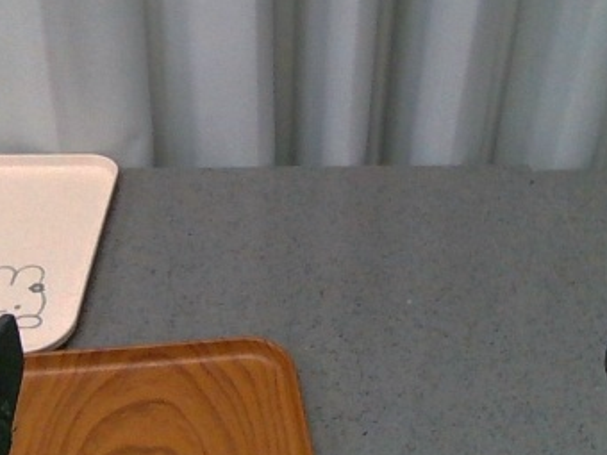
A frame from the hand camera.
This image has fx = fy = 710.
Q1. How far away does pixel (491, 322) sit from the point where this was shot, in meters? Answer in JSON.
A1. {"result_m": 0.533}

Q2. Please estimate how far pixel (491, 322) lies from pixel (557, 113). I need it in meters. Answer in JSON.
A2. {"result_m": 0.284}

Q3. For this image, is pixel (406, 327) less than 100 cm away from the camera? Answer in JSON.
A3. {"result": true}

